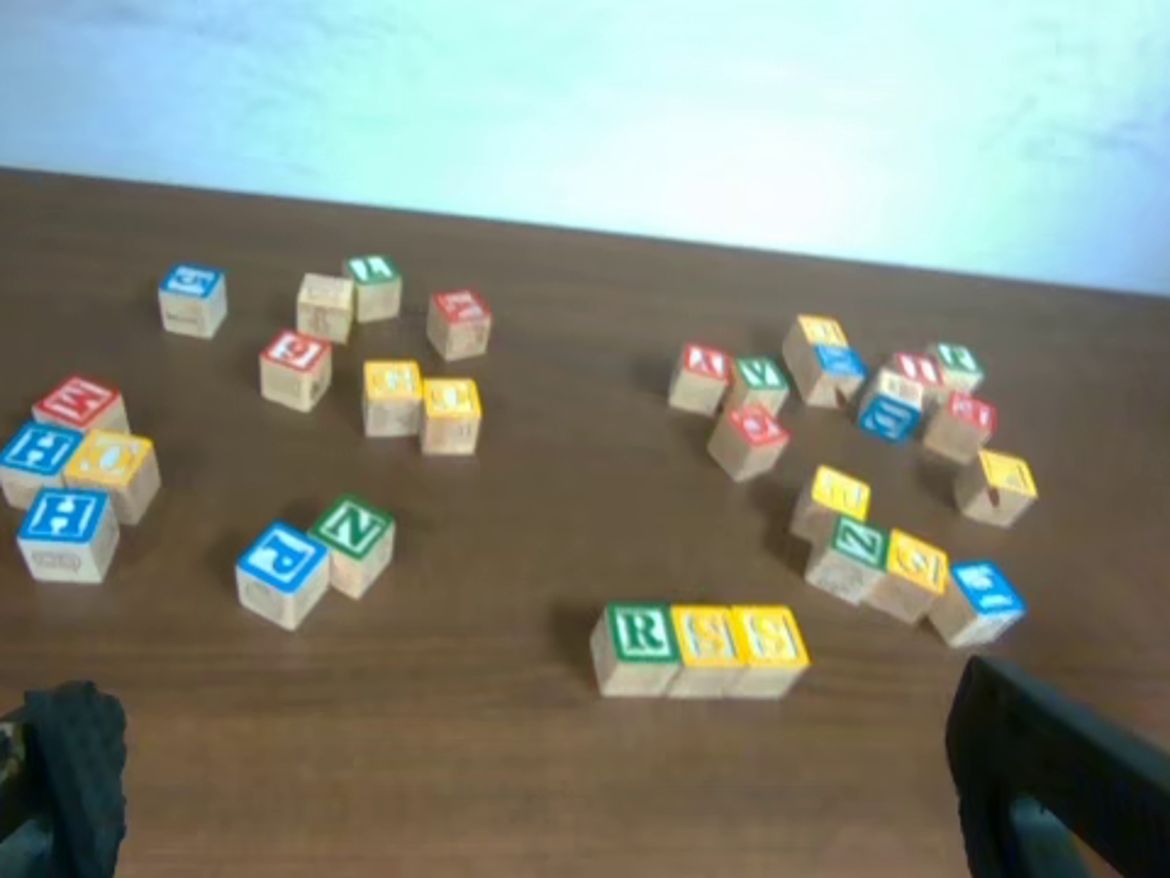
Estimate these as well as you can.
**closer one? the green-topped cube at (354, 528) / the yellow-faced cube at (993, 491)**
That's the green-topped cube.

